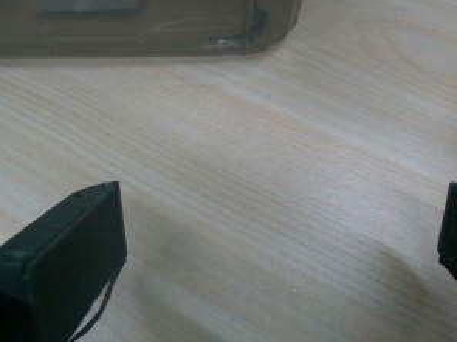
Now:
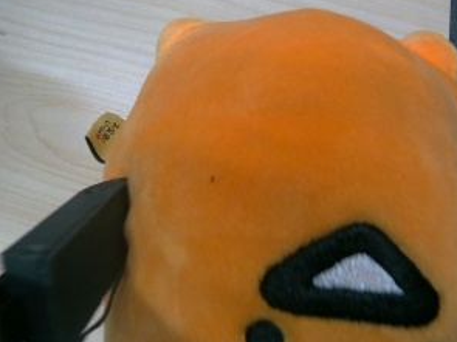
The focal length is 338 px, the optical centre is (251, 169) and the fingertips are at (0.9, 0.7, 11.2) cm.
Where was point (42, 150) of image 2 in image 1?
[402, 64]
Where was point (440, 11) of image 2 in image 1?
out of view
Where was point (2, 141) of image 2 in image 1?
[359, 49]
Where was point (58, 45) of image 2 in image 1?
out of view
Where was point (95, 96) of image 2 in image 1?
[447, 28]
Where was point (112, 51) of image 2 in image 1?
out of view
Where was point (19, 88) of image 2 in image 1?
[368, 10]
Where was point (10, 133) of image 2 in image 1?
[365, 44]
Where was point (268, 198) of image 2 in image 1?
out of view
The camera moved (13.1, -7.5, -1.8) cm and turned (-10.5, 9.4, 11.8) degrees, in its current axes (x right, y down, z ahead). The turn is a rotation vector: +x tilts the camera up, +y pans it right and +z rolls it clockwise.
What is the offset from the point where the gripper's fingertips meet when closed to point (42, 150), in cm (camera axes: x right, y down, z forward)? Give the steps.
Same point in image 1: (402, 64)
Lens distortion: small
With the camera's turn undone = (402, 64) rotated by (10.5, -9.4, -11.8) degrees = (318, -25)
Disparity in x = 318 - 42 = 276 px
Pixels from centre = 318 - 251 = 67 px
Depth = (focal length * move right - pixels from centre * move ahead) / disparity = (338 * 13.1 - 67 * (-1.8)) / 276 = (4427.8 - (-120.6)) / 276 = 4548.4 / 276 = 16.5 cm
Right of the camera = (x - centre x) * depth / focal length = (42 - 251) * 16.5 / 338 = -10.2 cm
Down from the camera = (y - centre y) * depth / focal length = (150 - 169) * 16.5 / 338 = -0.9 cm
Offset = (right, down, depth) - fingertips = (-10.2, -0.9, 16.5) - (0.9, 0.7, 11.2) = (-11.1, -1.6, 5.3) cm
Between the fingers? no
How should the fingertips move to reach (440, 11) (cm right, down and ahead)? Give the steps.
Same point in image 1: out of view, so can't triangulate
Depth by eye ~ 21.6 cm
Right of the camera ~ 12.2 cm
Down from the camera ~ -10.2 cm
Offset = (right, down, depth) - fingertips = (12.2, -10.2, 21.6) - (0.9, 0.7, 11.2) = (11.3, -10.9, 10.4) cm
Between the fingers? no
